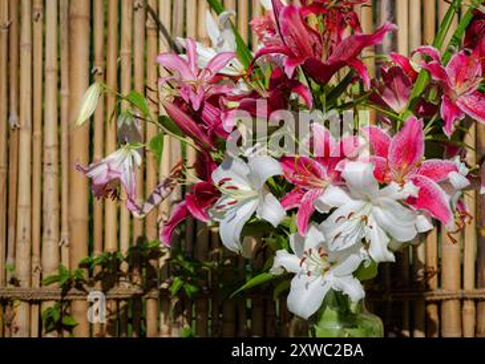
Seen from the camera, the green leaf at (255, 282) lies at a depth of 198.4cm.
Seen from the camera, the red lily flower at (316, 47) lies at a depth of 190.0cm.
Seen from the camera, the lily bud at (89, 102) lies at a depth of 202.7cm.
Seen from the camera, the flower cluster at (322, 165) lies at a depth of 188.1cm.
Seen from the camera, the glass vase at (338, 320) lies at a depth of 199.6cm.
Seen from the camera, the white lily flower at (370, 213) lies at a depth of 185.8cm.
